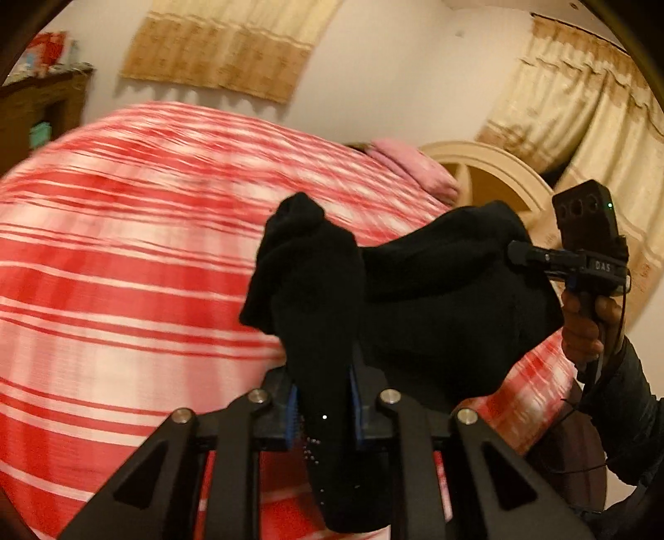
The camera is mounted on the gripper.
Q1. Work out whether the surface at 157,102 or the surface at 464,185 is the more distant one. Answer in a sentence.
A1. My answer is the surface at 464,185.

Q2. How much distance separates the camera from the surface at 372,398? Answer in a sentence.
A2. It's 7.4 cm away.

Q3. Does the surface at 175,316 lie farther from the camera than the surface at 444,143?
A3. no

Q4. Is the surface at 499,192 at less than 240 cm from the camera?
A4. yes

Q5. What depth does the camera see the surface at 205,364 at? Tell me briefly.
A5. About 16.1 cm.

